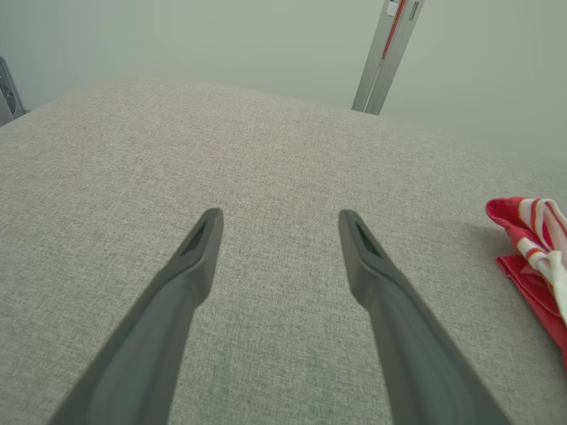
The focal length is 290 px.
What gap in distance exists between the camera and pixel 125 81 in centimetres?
39.5

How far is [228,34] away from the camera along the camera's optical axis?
2.147ft

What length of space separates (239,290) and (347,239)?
10.4 cm

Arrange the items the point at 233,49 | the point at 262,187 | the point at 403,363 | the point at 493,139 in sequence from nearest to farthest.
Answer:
1. the point at 403,363
2. the point at 262,187
3. the point at 233,49
4. the point at 493,139

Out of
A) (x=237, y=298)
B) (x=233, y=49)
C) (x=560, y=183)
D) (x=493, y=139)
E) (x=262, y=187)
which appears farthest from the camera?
(x=493, y=139)

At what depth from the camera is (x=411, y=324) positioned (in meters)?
0.07

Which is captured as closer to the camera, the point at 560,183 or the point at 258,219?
the point at 258,219

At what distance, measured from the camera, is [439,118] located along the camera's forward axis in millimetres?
731

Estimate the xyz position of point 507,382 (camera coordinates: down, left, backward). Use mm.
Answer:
(98, -129, -165)

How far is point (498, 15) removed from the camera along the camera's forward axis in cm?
57.4

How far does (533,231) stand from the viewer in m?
0.20

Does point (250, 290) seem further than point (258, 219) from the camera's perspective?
No

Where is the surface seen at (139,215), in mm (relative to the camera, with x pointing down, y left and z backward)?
(2, 106, -208)

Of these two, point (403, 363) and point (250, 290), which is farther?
point (250, 290)

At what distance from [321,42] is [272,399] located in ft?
2.32

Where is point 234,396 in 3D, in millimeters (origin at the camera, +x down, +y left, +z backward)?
(92, 24, -144)

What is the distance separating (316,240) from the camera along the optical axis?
0.21m

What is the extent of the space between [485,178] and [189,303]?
1.131ft

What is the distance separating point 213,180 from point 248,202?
40 mm

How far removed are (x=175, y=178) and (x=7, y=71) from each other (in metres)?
0.93

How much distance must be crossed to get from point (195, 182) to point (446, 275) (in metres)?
0.21

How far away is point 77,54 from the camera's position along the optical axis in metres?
0.71

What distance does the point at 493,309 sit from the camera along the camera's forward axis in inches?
7.65
